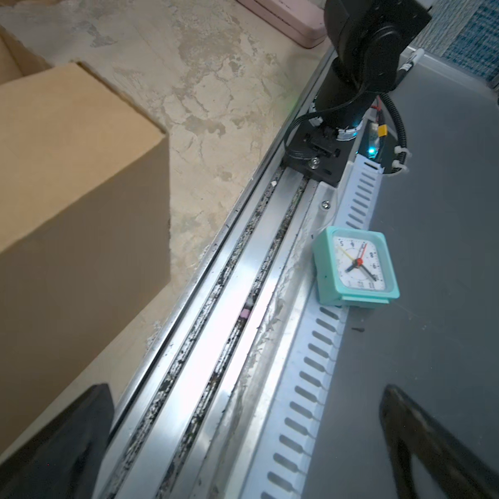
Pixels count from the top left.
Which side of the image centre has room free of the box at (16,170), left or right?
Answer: Right.
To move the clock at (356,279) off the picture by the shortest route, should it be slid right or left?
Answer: Right.
